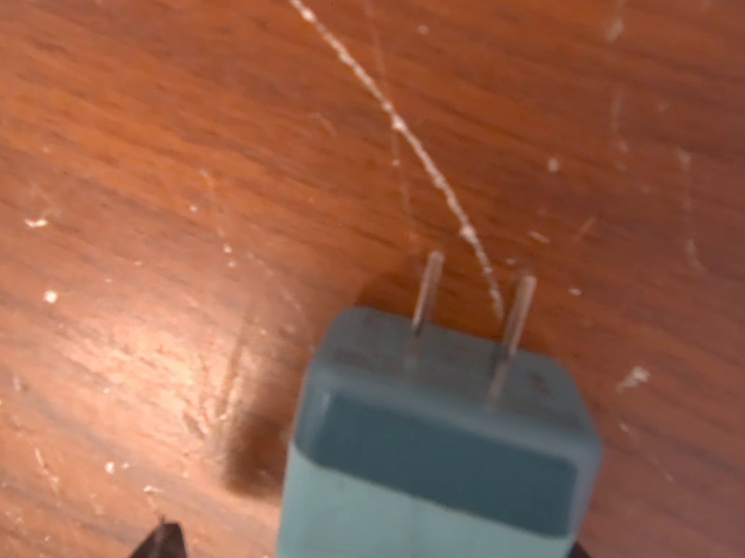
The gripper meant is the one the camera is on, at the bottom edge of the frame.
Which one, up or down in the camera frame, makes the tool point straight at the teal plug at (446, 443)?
up
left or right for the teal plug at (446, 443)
right
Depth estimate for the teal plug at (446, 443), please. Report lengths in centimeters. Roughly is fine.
about 7 cm
